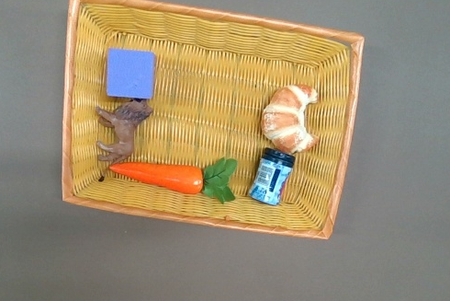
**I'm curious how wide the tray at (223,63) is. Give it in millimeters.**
393 mm

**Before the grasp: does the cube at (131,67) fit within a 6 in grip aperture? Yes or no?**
yes

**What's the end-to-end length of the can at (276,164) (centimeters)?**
8 cm

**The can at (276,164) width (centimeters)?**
4 cm

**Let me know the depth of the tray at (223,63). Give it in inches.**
21 in

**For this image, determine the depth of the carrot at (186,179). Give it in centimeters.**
53 cm

